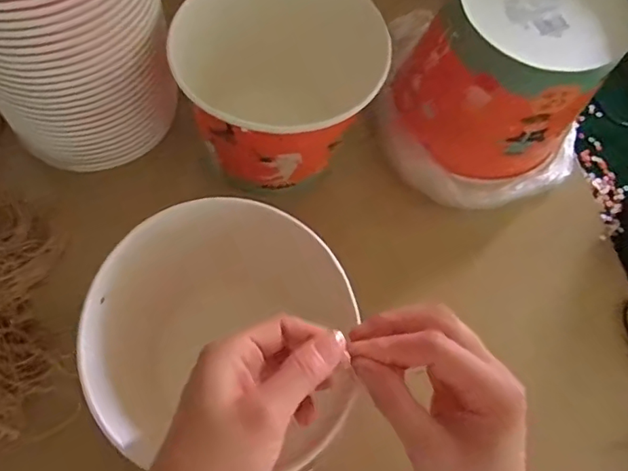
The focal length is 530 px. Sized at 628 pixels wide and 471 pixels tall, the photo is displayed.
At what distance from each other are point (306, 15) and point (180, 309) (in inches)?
10.39

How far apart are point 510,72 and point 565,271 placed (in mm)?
192

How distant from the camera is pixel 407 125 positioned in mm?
489

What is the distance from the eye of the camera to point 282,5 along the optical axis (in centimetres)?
43.5

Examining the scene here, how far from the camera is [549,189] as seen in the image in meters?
0.510

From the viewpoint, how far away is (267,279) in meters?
0.431

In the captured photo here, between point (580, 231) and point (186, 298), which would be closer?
point (186, 298)

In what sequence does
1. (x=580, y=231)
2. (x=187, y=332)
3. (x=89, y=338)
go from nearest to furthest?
(x=89, y=338)
(x=187, y=332)
(x=580, y=231)

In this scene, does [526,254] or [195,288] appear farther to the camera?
[526,254]

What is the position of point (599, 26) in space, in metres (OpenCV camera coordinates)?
(0.212, -0.158, 0.418)

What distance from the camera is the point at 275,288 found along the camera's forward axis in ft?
1.439

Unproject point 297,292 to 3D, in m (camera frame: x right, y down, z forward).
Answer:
(-0.015, 0.048, 0.446)

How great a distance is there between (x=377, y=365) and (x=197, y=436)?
96 millimetres

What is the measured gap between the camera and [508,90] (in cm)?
40.8

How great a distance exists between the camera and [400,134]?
0.497 metres

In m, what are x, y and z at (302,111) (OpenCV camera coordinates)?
(-0.012, -0.115, 0.488)

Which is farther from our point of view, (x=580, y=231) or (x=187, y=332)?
(x=580, y=231)

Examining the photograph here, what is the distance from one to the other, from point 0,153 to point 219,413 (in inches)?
14.84

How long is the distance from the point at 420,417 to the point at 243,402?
0.093 meters

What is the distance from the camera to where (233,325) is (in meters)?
0.426

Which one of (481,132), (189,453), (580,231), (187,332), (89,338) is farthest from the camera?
(580,231)

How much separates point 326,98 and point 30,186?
287 millimetres

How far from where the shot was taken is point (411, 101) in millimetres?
477
